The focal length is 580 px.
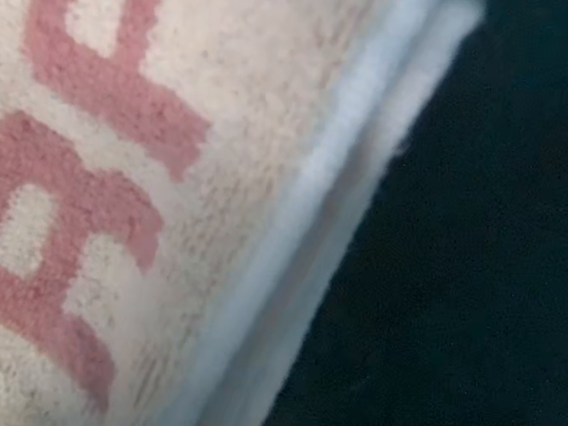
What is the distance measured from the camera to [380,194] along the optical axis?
0.341 ft

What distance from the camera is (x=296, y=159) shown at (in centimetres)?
8.9

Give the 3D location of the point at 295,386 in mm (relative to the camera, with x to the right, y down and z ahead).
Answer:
(1, 30, 110)

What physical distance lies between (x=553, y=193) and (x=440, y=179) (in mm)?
16

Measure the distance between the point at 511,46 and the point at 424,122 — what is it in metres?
0.016

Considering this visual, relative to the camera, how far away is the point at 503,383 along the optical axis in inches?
4.15

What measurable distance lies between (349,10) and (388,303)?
0.047 metres

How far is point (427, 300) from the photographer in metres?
0.105

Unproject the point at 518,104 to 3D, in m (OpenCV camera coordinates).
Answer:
(0.035, -0.016, 0.100)

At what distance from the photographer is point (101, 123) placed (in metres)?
0.092

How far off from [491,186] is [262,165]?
0.125ft

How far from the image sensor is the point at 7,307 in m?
0.097

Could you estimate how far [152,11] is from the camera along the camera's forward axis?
0.287 ft

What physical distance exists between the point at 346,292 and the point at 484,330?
0.073 ft

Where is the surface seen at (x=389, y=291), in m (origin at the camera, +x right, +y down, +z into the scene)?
(0.017, 0.013, 0.106)

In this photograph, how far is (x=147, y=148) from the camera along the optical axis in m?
0.092

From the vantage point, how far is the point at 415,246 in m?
0.105
